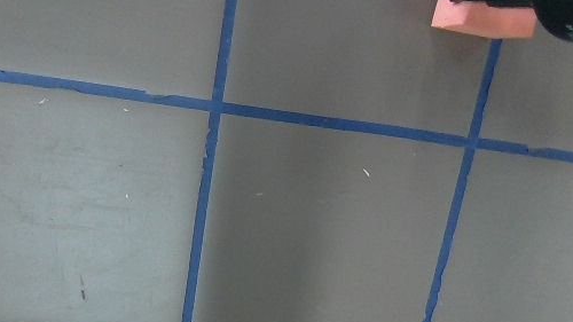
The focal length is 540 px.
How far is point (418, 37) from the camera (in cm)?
47.6
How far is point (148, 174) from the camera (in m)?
0.50
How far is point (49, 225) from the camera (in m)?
0.50
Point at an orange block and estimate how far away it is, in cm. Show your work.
Location: (470, 17)
Edges: (434, 13), (534, 26)
Apparent size = sqrt((534 - 434)^2 + (26 - 13)^2) = 101 px
True size ≈ 8.1 cm
Depth = focal length * true size / apparent size = 540 * 8.1 / 101 = 43.3 cm
